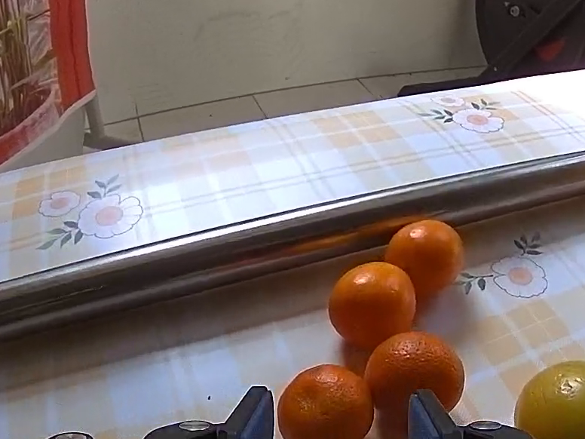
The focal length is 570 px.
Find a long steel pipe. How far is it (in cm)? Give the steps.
Position in the image: (279, 242)
Edge pixels: (278, 213), (291, 267)
Span in the image = sqrt((291 - 278)^2 + (267 - 213)^2) = 56 px
True span: about 2.7 cm
Distance = focal length * true span / span in the image = 570 * 2.7 / 56 = 27.5 cm
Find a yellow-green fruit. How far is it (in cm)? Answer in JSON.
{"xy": [572, 402], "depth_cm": 18.5}
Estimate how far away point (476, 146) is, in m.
0.380
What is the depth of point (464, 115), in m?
0.415
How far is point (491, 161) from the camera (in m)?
0.365
